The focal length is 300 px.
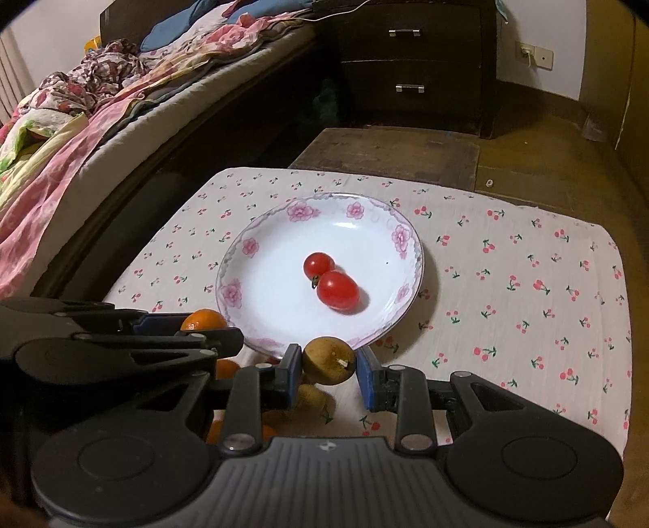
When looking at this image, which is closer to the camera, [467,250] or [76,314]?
[76,314]

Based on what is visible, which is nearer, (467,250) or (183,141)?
(467,250)

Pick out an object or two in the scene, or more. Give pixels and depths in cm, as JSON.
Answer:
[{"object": "tomatoes", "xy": [331, 280], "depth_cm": 24.5}, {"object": "table", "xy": [527, 284], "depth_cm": 23.6}, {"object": "brown fruit", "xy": [328, 361], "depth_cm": 13.9}, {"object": "bed", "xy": [101, 101], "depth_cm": 47.5}, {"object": "dark dresser", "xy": [413, 61], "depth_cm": 72.3}]

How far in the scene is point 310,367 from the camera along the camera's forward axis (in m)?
0.138

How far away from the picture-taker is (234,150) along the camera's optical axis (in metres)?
0.575

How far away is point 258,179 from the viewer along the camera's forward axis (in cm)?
41.7

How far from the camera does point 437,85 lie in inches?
29.92

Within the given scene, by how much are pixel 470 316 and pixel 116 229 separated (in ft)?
1.507

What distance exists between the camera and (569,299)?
215 millimetres

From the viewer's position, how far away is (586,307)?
0.204 meters

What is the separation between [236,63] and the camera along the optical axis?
504mm

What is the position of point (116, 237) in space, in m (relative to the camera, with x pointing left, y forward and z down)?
(0.308, 0.362, -0.066)

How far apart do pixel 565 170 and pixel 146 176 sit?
3.650 ft

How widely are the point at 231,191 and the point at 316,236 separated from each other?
0.609 ft

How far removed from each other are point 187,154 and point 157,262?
0.751 feet

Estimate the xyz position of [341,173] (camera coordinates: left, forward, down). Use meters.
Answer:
(-0.019, 0.384, -0.145)

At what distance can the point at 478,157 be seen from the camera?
0.385m
